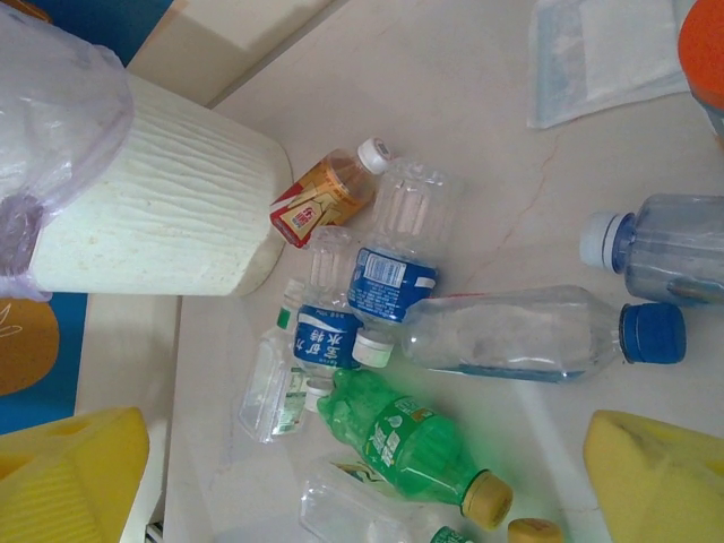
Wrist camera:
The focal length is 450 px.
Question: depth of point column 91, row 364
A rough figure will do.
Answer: Roughly 70 cm.

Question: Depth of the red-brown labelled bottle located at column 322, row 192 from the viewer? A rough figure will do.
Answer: It's about 40 cm away.

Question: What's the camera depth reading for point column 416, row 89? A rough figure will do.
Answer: Somewhere near 41 cm.

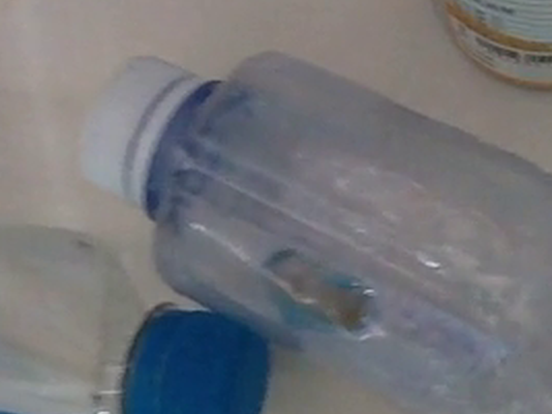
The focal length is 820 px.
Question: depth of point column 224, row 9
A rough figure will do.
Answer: Roughly 21 cm.

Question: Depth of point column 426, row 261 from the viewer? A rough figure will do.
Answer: It's about 14 cm away.

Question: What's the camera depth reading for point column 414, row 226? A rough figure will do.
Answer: Somewhere near 14 cm.

